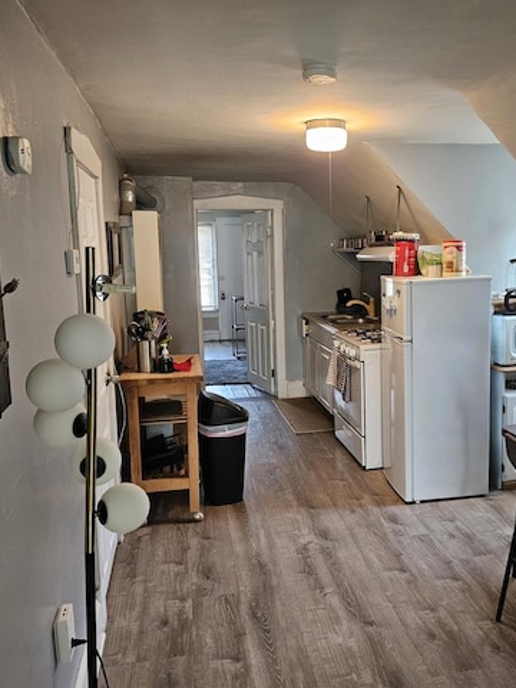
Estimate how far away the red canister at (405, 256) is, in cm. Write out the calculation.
Opposite edges: (405, 232), (405, 276)
Actual size ~ 27.7 cm
Size in pixels = 276 - 232 = 44 px
Focal length ~ 630 px
Distance = focal length * actual size / size in pixels = 630 * 27.7 / 44 = 396.6 cm
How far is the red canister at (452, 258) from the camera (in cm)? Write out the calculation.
Opposite edges: (454, 239), (455, 276)
Actual size ~ 22.2 cm
Size in pixels = sqrt((455 - 454)**2 + (276 - 239)**2) = 37 px
Distance = focal length * actual size / size in pixels = 630 * 22.2 / 37 = 378.0 cm
